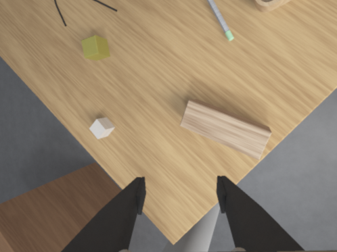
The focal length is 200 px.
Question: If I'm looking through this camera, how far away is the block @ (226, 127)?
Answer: In camera coordinates, the block @ (226, 127) has a depth of 25.8 centimetres.

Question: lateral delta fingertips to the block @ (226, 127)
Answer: The sideways correction needed to align the end effector with the block @ (226, 127) is 6.1 centimetres to the right.

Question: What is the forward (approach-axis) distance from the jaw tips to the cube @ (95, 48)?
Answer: Along the tool axis, the cube @ (95, 48) sits beyond the tool tip by 26.1 centimetres.

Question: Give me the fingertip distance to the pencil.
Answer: Distance from the claw tips to the pencil is estimated at 27.0 centimetres.

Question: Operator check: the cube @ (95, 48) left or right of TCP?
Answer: The cube @ (95, 48) lies to the gripper's left.

